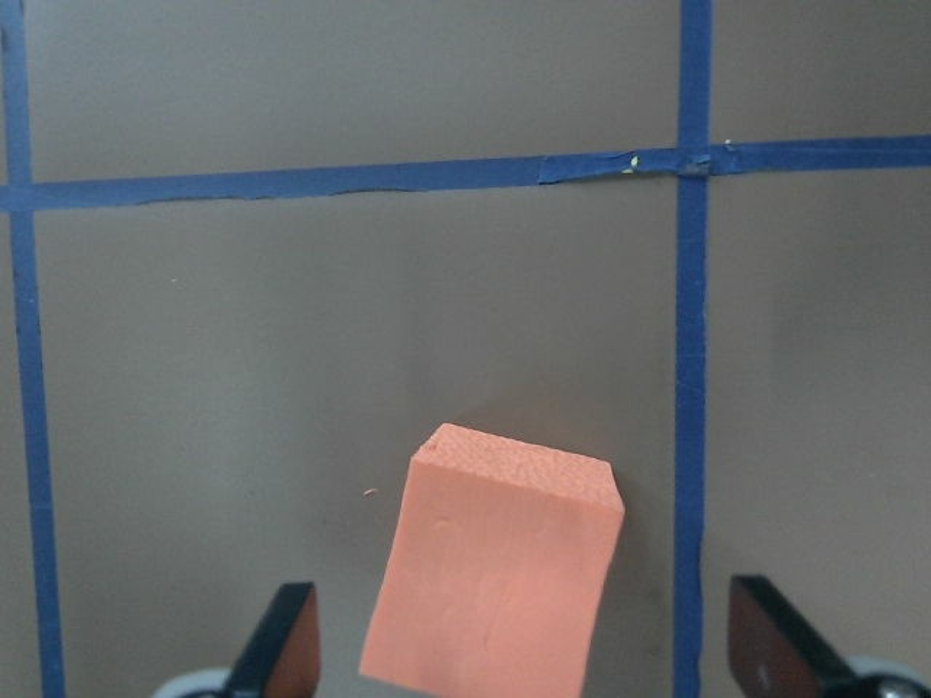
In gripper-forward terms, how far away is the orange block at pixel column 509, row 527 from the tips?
16 millimeters from the fingertips.
